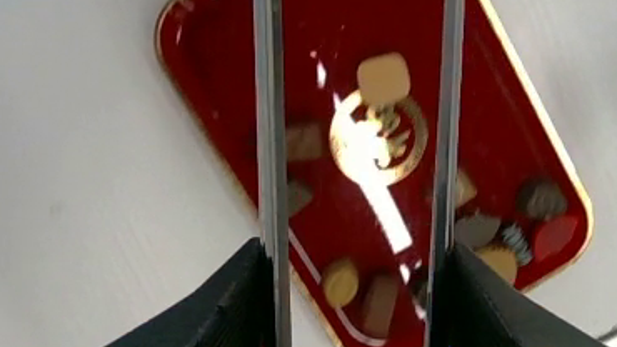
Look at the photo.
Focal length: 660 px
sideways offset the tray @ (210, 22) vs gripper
Left by 82 mm.
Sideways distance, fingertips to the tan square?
Right by 12 mm.
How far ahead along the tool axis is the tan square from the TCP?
190 mm.
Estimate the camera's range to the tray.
356 mm.
